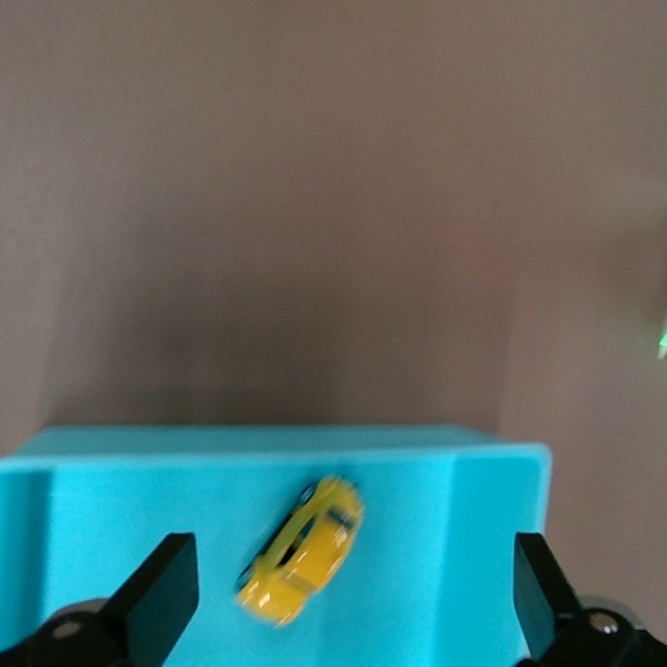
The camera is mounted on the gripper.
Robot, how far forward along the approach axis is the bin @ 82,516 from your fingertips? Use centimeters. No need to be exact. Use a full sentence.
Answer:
Ignoring sideways offset, the bin @ 82,516 is ahead of the fingertips along the tool axis by 16 cm.
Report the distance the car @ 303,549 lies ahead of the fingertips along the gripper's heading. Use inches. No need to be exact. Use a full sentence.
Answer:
Depth-wise, along the approach, the car @ 303,549 lies in front of the fingers by 7 in.
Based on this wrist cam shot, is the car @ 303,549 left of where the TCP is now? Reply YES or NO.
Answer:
YES.
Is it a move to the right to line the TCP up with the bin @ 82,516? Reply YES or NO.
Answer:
NO.
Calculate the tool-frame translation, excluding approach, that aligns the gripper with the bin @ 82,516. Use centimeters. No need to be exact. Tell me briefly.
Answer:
Move the gripper 18 cm left and 6 cm down.
